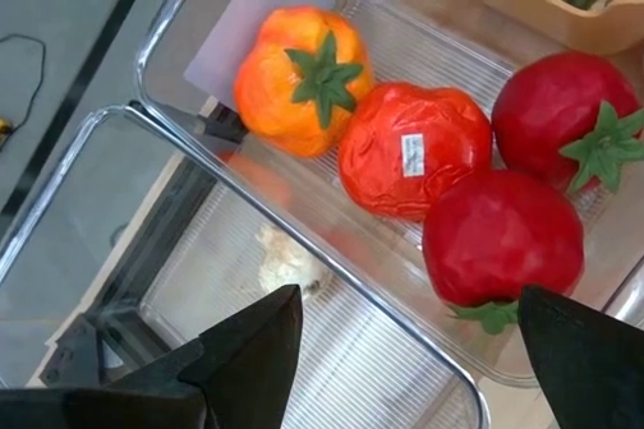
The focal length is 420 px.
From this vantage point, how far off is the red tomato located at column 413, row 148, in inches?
Approximately 8 inches.
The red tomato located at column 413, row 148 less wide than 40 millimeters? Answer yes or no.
no
